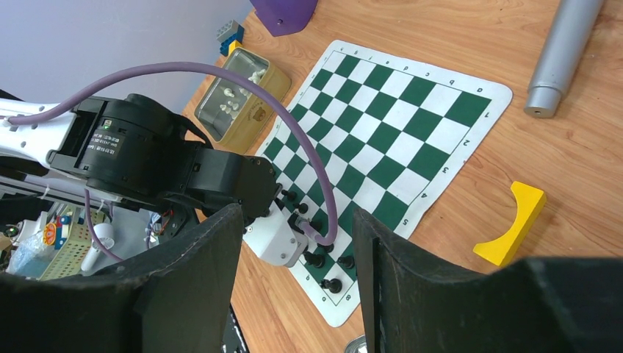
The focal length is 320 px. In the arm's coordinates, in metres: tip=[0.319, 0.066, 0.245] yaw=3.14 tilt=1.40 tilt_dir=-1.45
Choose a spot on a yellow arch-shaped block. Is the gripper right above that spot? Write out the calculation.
Yellow arch-shaped block: pixel (496, 250)
Spot straight below the gripper: (439, 279)
Offset right in the picture ≈ 0.058 m
Offset up in the picture ≈ 0.014 m
Picture right, in the arm's axes = (cos(yaw), sin(yaw)) = (cos(3.14), sin(3.14)) = (-1.000, 0.002)
Picture up, in the arm's axes = (-sin(yaw), cos(yaw)) = (-0.002, -1.000)
Move = offset right · picture right + offset up · picture up = 0.058 · (-1.000, 0.002) + 0.014 · (-0.002, -1.000) = (-0.058, -0.014) m
Goal = tip + move = (0.319, 0.066) + (-0.058, -0.014) = (0.261, 0.052) m
Distance to move = √((-0.058)² + (-0.014)²) = 0.060 m
Lined up (within 0.02 m)? 0.060 ≥ 0.02, so no
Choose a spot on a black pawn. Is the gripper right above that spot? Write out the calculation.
Black pawn: pixel (331, 284)
Spot straight below the gripper: (439, 279)
Offset right in the picture ≈ -0.122 m
Offset up in the picture ≈ 0.005 m
Picture right, in the arm's axes = (cos(yaw), sin(yaw)) = (cos(3.14), sin(3.14)) = (-1.000, 0.002)
Picture up, in the arm's axes = (-sin(yaw), cos(yaw)) = (-0.002, -1.000)
Move = offset right · picture right + offset up · picture up = -0.122 · (-1.000, 0.002) + 0.005 · (-0.002, -1.000) = (0.122, -0.005) m
Goal = tip + move = (0.319, 0.066) + (0.122, -0.005) = (0.441, 0.061) m
Distance to move = √(0.122² + (-0.005)²) = 0.122 m
Lined up (within 0.02 m)? 0.122 ≥ 0.02, so no
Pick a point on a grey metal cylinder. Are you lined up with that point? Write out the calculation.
Grey metal cylinder: pixel (557, 76)
Spot straight below the gripper: (439, 279)
Offset right in the picture ≈ 0.147 m
Offset up in the picture ≈ 0.160 m
Picture right, in the arm's axes = (cos(yaw), sin(yaw)) = (cos(3.14), sin(3.14)) = (-1.000, 0.002)
Picture up, in the arm's axes = (-sin(yaw), cos(yaw)) = (-0.002, -1.000)
Move = offset right · picture right + offset up · picture up = 0.147 · (-1.000, 0.002) + 0.160 · (-0.002, -1.000) = (-0.147, -0.160) m
Goal = tip + move = (0.319, 0.066) + (-0.147, -0.160) = (0.172, -0.094) m
Distance to move = √((-0.147)² + (-0.160)²) = 0.217 m
Lined up (within 0.02 m)? 0.217 ≥ 0.02, so no
